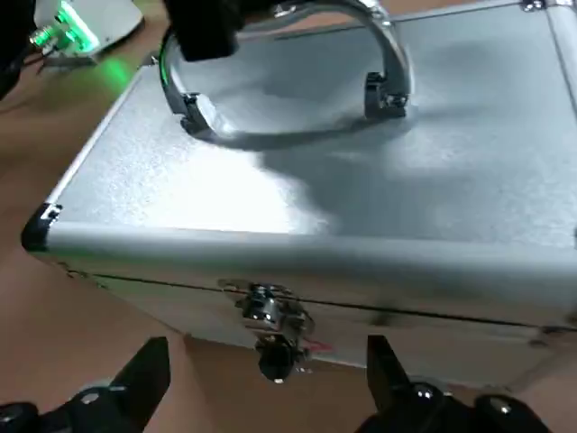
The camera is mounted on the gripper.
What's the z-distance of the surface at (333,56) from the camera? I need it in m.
Estimated at 0.182 meters.
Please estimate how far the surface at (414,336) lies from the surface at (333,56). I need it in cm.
Close to 14.2 centimeters.
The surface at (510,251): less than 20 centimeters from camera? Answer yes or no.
yes
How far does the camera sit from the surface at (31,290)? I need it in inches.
Close to 14.4 inches.
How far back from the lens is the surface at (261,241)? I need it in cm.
Its depth is about 12.8 centimeters.
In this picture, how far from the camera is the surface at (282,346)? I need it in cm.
Roughly 15.4 centimeters from the viewpoint.
